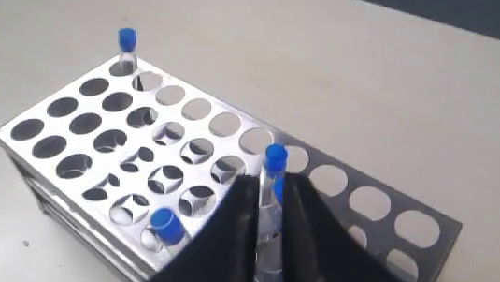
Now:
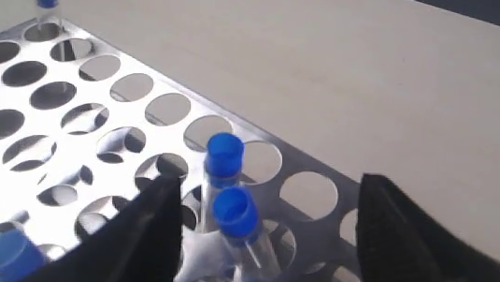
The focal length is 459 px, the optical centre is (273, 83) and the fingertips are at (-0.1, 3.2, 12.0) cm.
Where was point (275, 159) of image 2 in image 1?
[303, 157]
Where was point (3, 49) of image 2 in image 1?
[97, 83]
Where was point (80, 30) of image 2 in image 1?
[148, 65]
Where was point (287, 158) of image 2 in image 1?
[312, 157]
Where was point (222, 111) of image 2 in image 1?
[263, 125]
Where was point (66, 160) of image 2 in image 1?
[163, 164]
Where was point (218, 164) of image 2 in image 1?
[272, 164]
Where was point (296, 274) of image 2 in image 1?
[317, 221]
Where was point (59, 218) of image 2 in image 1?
[168, 202]
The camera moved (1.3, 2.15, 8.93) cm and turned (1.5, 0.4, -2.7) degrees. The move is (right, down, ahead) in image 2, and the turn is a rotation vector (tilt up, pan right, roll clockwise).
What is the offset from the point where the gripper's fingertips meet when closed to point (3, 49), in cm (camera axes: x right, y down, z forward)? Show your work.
Match in image 1: (97, 83)
Lens distortion: small
With the camera's turn undone = (97, 83) rotated by (-1.5, -0.4, 2.7) degrees = (93, 87)
Parallax in x = 93 - 3 = 90 px
Pixels from centre = 93 - 273 = -180 px
Depth = (focal length * move right - pixels from centre * move ahead) / parallax = (459 * 1.3 - (-180) * 8.93) / 90 = (596.7 - (-1607.4)) / 90 = 2204.1 / 90 = 24.5 cm
Right of the camera ~ -14.2 cm
Down from the camera ~ -1.8 cm
Offset = (right, down, depth) - fingertips = (-14.2, -1.8, 24.5) - (-0.1, 3.2, 12.0) = (-14.1, -5.0, 12.5) cm
Between the fingers? no
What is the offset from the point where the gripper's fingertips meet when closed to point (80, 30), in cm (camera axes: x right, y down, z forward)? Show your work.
Match in image 1: (148, 65)
Lens distortion: small
With the camera's turn undone = (148, 65) rotated by (-1.5, -0.4, 2.7) degrees = (145, 71)
Parallax in x = 145 - 80 = 65 px
Pixels from centre = 145 - 273 = -128 px
Depth = (focal length * move right - pixels from centre * move ahead) / parallax = (459 * 1.3 - (-128) * 8.93) / 65 = (596.7 - (-1143.04)) / 65 = 1739.74 / 65 = 26.8 cm
Right of the camera ~ -11.1 cm
Down from the camera ~ -3.1 cm
Offset = (right, down, depth) - fingertips = (-11.1, -3.1, 26.8) - (-0.1, 3.2, 12.0) = (-11.0, -6.3, 14.8) cm
Between the fingers? no
